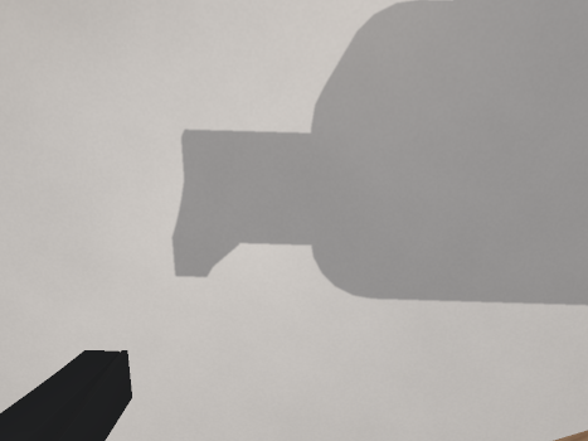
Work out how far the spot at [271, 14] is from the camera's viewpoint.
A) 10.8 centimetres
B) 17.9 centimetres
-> A
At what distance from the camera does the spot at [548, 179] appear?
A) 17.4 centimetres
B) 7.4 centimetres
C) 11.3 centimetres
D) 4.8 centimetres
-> C
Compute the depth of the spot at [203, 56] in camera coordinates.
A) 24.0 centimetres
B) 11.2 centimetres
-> B
